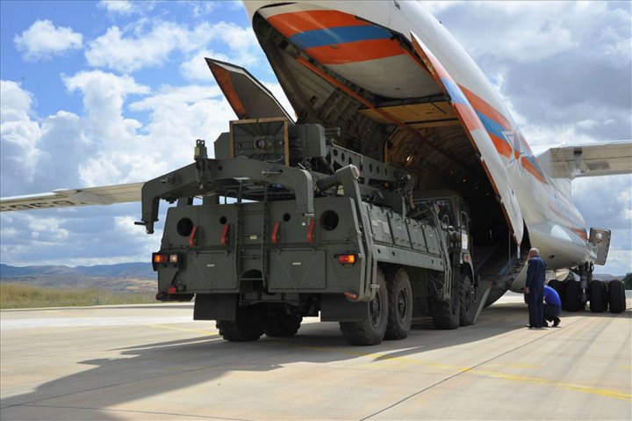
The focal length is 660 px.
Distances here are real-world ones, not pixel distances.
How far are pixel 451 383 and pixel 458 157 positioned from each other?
10.0 m

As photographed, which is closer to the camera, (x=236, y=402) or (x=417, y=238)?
(x=236, y=402)

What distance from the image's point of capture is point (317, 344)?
8.94 meters

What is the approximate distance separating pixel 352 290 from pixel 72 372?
315cm

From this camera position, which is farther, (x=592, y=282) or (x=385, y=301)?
(x=592, y=282)

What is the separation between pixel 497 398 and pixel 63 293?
31.9 m

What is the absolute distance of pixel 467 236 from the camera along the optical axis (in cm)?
1270

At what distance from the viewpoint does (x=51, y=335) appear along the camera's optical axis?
1209cm

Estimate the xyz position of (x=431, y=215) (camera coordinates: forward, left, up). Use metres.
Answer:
(11.22, -1.96, -0.09)

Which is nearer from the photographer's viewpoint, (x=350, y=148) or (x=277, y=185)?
(x=277, y=185)

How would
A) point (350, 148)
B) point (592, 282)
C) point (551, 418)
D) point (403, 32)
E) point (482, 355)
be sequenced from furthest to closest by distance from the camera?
point (592, 282)
point (350, 148)
point (403, 32)
point (482, 355)
point (551, 418)

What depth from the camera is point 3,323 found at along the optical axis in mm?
15477

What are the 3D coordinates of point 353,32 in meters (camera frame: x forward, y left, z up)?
(9.54, -0.54, 2.57)

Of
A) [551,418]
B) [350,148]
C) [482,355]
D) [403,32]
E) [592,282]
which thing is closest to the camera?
[551,418]

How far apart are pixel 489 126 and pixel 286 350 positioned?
240 inches

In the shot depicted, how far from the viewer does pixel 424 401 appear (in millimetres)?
4730

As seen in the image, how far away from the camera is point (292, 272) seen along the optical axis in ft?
26.8

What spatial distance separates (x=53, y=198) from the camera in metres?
26.5

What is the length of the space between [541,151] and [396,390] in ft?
48.3

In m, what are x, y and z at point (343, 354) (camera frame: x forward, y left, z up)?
(7.62, -0.32, -1.66)

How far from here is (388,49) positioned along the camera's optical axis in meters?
10.0

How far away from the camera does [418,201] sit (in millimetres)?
12172

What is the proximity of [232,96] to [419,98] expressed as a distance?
342 cm
